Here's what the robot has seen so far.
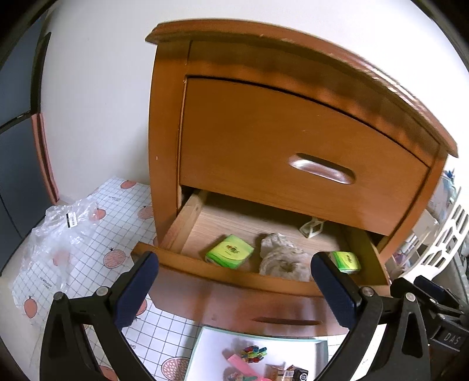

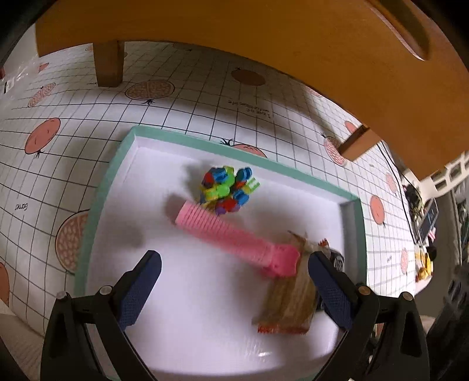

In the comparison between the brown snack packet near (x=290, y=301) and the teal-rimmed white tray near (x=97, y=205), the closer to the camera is the teal-rimmed white tray.
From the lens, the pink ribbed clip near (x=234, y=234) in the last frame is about 0.133 m away.
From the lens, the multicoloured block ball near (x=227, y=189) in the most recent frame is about 0.136 m away.
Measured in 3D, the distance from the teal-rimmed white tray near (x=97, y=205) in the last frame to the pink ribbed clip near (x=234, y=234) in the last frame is 0.110 m.
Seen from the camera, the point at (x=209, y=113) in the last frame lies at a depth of 0.203 m.
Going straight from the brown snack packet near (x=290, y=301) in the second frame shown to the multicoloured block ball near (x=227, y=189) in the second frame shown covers 0.107 m.
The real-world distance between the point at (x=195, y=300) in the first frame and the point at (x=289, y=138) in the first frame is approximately 0.213 m.
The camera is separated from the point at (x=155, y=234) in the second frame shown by 0.135 m.
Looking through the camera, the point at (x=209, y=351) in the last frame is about 0.111 m away.
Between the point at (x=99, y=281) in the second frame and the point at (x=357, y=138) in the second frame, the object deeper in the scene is the point at (x=357, y=138) in the second frame.
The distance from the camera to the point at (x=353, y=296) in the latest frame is 0.059 m.
